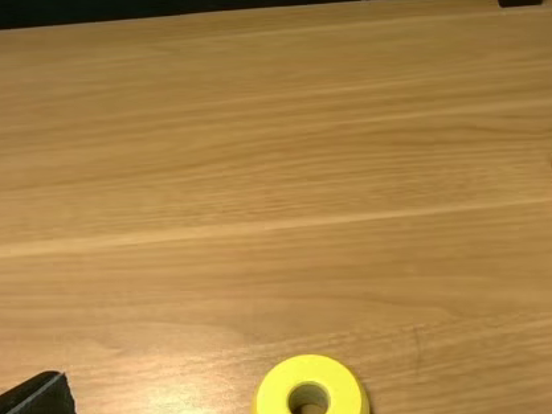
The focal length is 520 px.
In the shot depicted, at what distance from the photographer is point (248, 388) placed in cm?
23.2

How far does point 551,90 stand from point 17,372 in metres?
0.413

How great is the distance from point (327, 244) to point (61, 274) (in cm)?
15.1

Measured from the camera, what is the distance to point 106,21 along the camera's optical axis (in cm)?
58.6

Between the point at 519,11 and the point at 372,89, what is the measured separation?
22.6 cm

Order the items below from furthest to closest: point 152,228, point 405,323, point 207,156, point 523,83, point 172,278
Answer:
1. point 523,83
2. point 207,156
3. point 152,228
4. point 172,278
5. point 405,323

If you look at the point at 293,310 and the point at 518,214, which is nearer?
the point at 293,310

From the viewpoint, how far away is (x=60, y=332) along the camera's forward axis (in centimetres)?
26.6

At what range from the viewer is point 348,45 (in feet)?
1.615

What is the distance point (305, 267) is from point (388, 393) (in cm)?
8.5

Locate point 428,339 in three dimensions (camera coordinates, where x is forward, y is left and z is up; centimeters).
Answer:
(24.1, -7.3, -6.3)

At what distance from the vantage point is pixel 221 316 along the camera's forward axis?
0.868ft

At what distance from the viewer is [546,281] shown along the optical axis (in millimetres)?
261

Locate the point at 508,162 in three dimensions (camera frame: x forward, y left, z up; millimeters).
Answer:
(338, -156, 30)

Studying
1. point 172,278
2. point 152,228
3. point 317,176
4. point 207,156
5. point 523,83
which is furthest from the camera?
point 523,83

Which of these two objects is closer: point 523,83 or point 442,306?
point 442,306

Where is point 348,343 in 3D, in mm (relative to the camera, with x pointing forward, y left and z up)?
(245, -35, -66)

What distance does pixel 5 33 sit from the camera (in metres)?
0.581

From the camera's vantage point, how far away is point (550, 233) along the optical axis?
28.6 cm

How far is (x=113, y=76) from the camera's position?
48.1cm

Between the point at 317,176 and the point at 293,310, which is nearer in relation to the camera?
the point at 293,310

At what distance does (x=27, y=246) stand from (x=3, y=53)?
1.020 ft

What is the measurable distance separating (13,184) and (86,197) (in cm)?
6.0
